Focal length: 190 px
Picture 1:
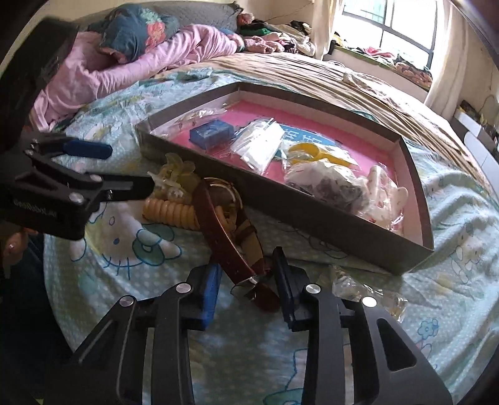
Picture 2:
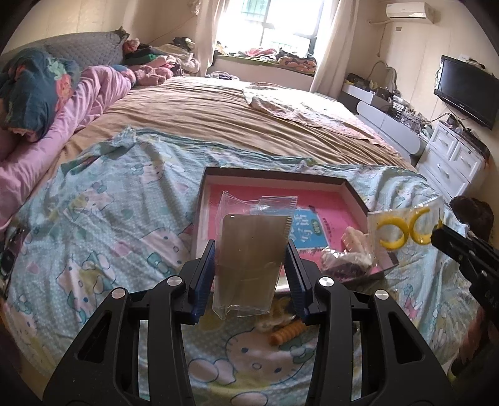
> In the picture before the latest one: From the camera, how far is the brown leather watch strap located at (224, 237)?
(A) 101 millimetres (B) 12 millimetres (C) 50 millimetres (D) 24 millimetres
A
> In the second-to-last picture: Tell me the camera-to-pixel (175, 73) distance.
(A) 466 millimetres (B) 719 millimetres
A
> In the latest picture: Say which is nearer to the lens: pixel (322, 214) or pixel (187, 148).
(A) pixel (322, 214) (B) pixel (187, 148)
A
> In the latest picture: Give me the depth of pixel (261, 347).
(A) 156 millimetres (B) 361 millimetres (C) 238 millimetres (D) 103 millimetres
A
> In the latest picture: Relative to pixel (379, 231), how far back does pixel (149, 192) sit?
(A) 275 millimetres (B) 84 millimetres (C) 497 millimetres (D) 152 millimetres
D
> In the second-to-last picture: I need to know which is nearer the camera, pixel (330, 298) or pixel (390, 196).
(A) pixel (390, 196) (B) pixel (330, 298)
B
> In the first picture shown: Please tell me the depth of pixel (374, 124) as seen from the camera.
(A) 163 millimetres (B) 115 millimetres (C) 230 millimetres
C
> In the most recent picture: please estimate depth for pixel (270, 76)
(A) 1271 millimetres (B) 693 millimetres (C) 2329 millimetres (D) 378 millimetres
C
